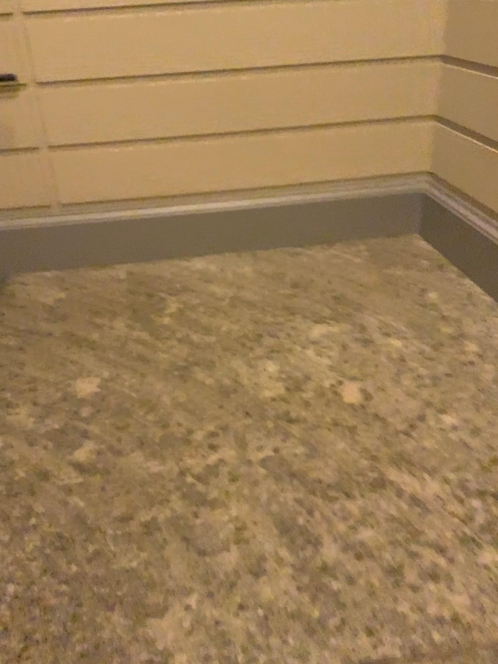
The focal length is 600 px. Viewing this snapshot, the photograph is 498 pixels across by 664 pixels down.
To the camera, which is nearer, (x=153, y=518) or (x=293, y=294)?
(x=153, y=518)

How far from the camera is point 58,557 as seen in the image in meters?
1.61

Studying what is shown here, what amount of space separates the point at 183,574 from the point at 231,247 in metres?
2.11

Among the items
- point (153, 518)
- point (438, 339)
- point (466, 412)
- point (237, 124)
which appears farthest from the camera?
point (237, 124)

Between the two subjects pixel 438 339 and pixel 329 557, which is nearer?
pixel 329 557

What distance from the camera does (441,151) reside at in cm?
313

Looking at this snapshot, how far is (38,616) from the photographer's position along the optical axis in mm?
1462

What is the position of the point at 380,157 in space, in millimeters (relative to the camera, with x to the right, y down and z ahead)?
(730, -972, 3319)

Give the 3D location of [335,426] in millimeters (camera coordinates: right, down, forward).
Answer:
(291, 318, 2035)

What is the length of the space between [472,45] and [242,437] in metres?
2.06

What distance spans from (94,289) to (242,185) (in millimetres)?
988

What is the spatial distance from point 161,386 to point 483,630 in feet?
4.29

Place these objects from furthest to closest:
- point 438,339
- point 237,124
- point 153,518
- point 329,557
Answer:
point 237,124 → point 438,339 → point 153,518 → point 329,557

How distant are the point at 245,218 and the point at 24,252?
1210mm

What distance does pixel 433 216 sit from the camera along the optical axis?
321cm

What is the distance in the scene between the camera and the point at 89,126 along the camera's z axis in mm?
2987

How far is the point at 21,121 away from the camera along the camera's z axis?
9.60 feet

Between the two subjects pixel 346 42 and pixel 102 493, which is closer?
pixel 102 493

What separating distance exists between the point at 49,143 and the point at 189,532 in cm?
218

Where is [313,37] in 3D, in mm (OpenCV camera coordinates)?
(321, -1480, 2971)

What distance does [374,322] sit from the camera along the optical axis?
262 centimetres

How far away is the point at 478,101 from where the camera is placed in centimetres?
269

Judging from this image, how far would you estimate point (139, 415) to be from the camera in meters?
2.12
